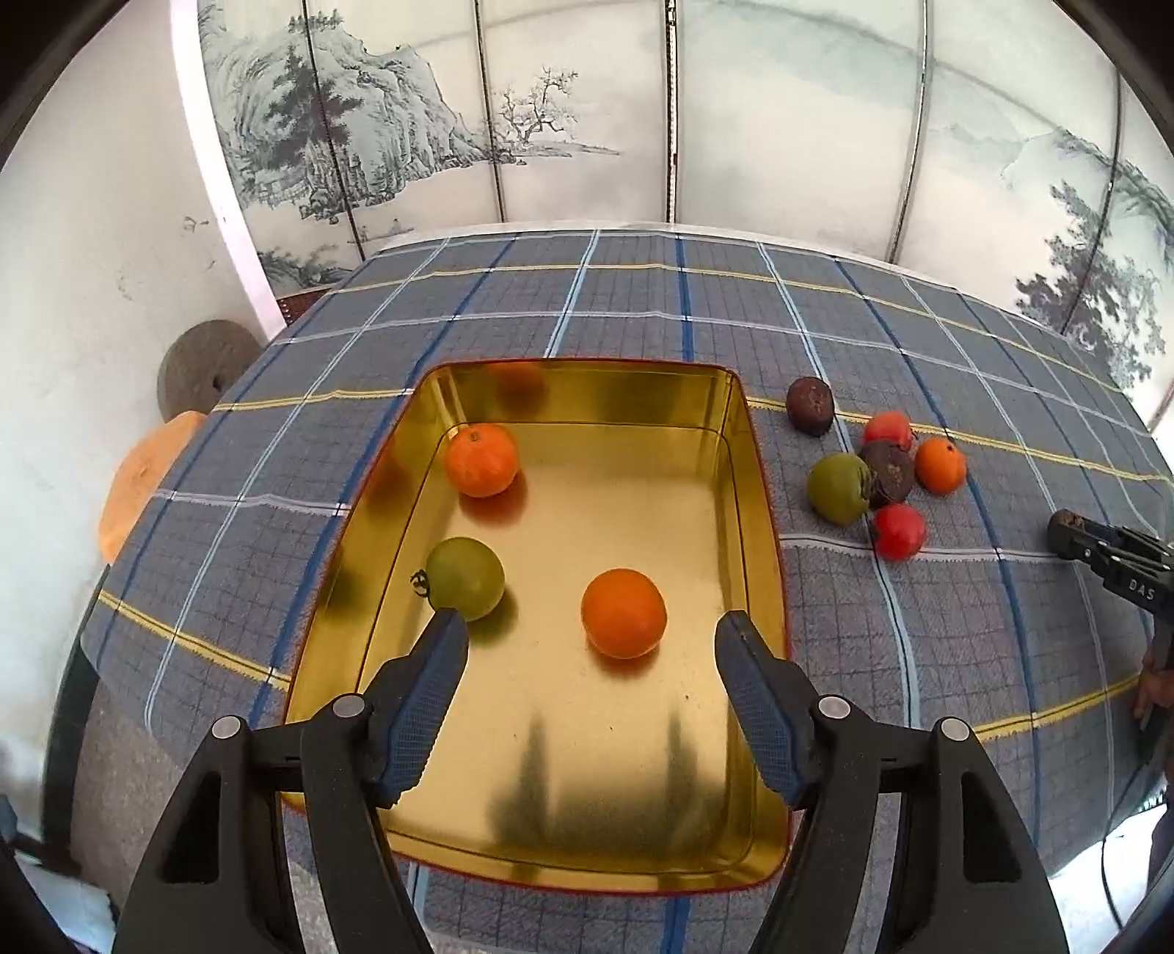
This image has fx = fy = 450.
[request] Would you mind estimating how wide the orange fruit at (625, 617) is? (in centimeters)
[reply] Around 3.2 cm
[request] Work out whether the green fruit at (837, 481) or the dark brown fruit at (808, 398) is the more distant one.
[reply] The dark brown fruit
